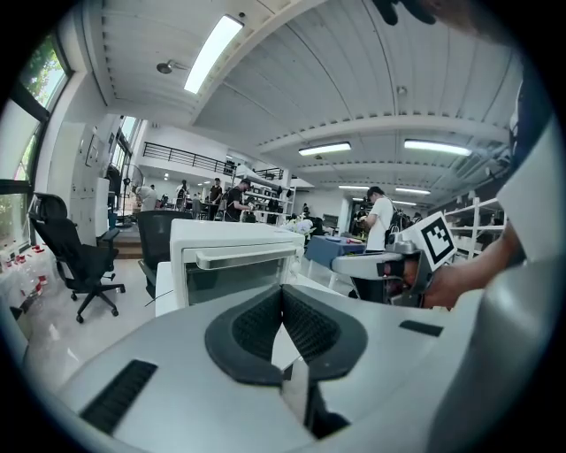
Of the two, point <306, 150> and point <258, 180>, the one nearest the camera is point <306, 150>.
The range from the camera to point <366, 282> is 0.6 feet.
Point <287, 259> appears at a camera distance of 1.6 feet.
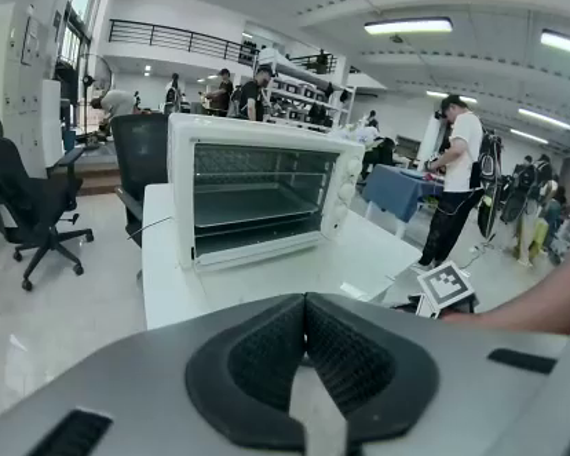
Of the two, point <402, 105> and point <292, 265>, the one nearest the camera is point <292, 265>.
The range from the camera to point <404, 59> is 9.3 feet.
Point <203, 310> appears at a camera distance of 1.1 feet.
